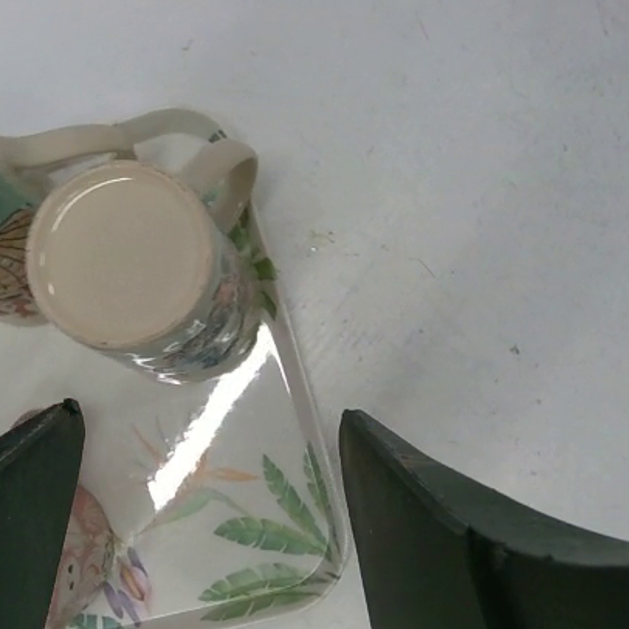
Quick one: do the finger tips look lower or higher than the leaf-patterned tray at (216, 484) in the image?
Higher
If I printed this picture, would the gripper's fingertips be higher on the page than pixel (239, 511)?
Yes
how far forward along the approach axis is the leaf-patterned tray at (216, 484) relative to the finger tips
About 86 mm
